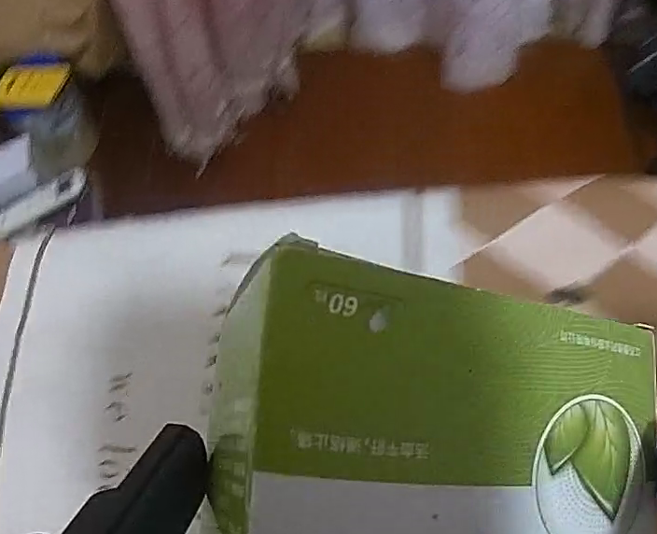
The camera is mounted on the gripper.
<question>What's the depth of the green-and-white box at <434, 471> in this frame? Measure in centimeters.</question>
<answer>9.1</answer>
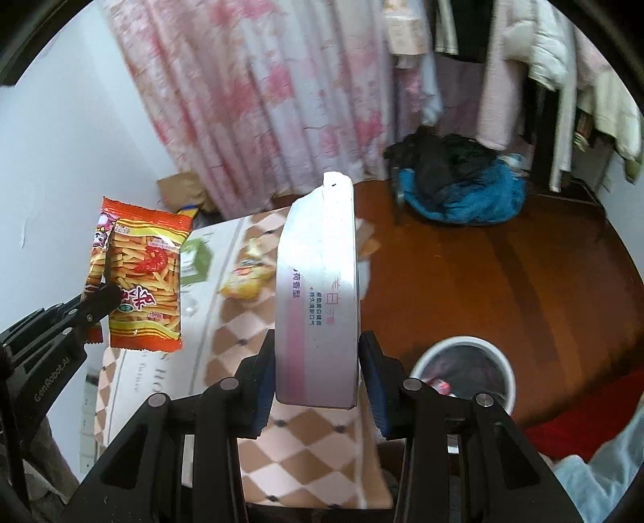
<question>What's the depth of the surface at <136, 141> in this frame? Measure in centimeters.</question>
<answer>89.1</answer>
